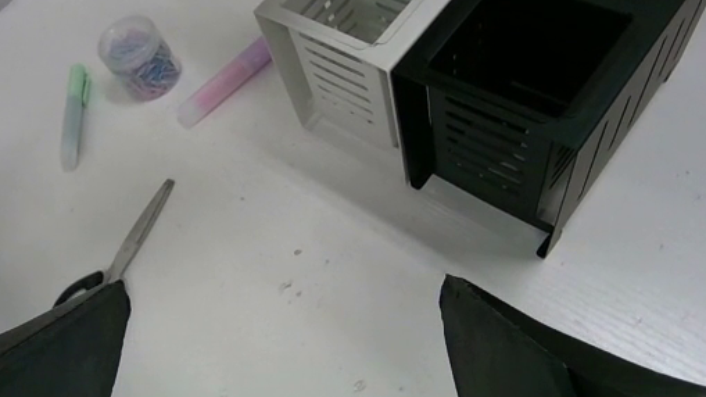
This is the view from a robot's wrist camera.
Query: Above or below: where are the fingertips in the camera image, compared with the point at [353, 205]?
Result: below
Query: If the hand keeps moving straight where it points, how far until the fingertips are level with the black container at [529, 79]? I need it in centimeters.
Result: 22.3cm
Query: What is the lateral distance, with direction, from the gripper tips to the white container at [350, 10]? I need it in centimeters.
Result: right: 4.2cm
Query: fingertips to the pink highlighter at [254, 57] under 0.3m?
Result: no
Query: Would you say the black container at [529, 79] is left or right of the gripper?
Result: right
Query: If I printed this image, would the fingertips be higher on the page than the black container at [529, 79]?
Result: no
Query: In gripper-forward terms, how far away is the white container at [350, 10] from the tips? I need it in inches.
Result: 11.7in
